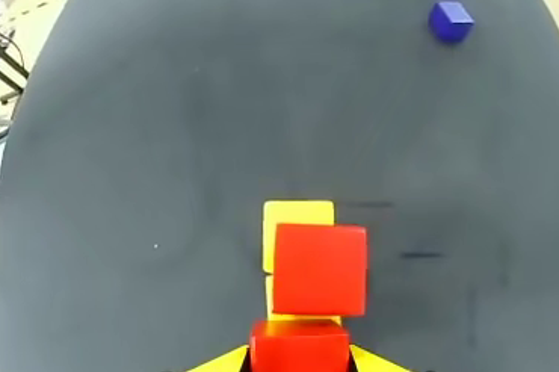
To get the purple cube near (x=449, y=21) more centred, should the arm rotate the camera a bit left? No.
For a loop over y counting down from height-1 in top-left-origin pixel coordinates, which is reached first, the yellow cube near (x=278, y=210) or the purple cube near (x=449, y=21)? The yellow cube.
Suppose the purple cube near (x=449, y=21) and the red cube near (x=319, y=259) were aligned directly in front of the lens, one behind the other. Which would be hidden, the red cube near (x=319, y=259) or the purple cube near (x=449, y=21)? The purple cube.
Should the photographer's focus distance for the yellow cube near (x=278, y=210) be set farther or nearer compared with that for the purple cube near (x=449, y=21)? Nearer.
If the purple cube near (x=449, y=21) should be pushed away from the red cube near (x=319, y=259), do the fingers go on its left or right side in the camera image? Left.
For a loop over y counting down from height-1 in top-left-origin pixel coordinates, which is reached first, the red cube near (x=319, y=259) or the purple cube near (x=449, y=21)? The red cube.
